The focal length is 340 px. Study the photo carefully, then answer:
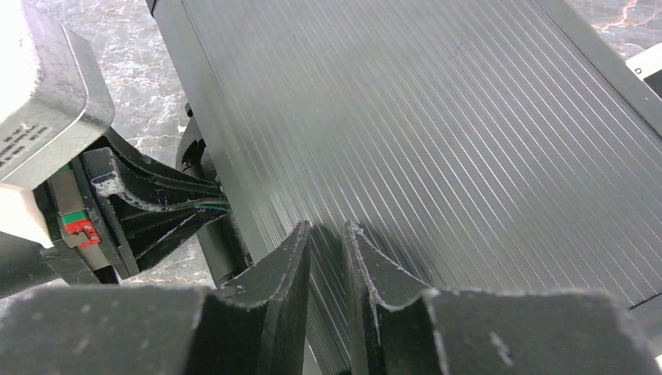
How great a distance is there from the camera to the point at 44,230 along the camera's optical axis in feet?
0.400

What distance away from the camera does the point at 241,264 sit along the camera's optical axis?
246mm

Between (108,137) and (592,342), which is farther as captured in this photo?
(108,137)

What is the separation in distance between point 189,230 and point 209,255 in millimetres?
36

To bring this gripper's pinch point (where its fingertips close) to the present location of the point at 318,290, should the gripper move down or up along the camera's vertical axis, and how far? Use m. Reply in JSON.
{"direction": "down", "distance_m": 0.028}

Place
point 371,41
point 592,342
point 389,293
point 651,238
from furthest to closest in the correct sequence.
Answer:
point 371,41 > point 651,238 > point 389,293 > point 592,342

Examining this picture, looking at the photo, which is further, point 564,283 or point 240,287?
point 564,283

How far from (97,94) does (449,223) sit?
14.1 cm

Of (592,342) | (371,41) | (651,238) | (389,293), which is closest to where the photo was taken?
(592,342)

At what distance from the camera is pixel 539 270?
0.465 ft

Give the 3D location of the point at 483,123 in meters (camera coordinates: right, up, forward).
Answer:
(0.073, 0.031, 0.160)

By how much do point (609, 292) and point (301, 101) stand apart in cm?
16.0

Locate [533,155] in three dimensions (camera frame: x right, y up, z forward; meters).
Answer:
(0.093, 0.015, 0.153)

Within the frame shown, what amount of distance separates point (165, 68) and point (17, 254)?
227 mm

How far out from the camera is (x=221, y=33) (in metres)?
0.190

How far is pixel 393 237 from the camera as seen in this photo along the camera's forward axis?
0.151 metres

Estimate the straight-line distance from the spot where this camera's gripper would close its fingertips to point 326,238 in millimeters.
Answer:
8

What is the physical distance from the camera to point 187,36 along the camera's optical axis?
193 millimetres

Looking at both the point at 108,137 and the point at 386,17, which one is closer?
the point at 108,137

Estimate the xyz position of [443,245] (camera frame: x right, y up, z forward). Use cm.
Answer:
(5.0, -2.5, 14.9)

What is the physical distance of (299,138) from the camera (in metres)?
0.169

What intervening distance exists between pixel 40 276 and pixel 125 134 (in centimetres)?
18.4

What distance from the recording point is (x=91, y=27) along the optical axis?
341 mm

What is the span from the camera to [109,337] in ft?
0.102

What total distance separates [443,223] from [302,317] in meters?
0.078

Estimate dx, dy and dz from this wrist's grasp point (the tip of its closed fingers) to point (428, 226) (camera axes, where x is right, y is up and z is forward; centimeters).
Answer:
(4.6, 0.0, 0.2)

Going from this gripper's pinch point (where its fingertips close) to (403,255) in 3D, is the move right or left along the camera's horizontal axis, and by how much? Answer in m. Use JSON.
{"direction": "right", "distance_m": 0.034}
